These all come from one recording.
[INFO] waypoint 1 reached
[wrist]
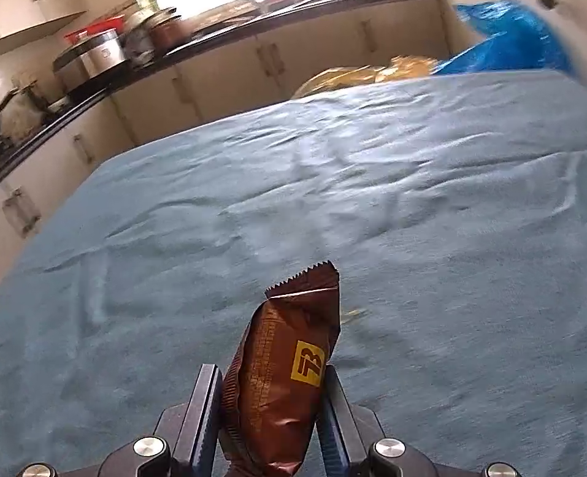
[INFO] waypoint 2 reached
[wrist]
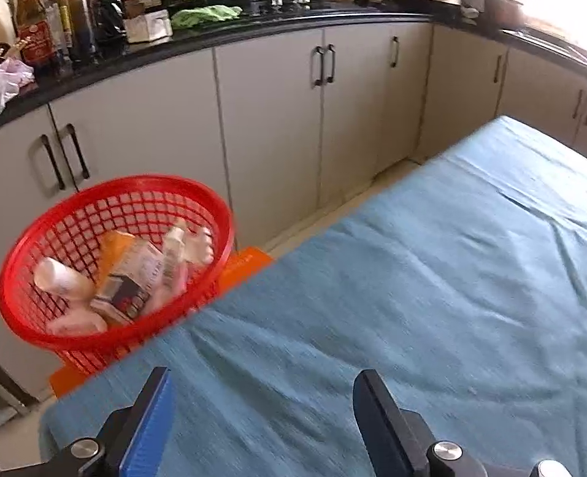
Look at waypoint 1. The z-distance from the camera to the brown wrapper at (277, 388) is 3.8 inches.
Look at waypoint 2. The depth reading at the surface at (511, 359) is 8.1 inches.
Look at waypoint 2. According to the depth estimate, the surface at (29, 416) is 31.0 inches from the camera.
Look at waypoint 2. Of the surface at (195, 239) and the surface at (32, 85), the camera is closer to the surface at (195, 239).
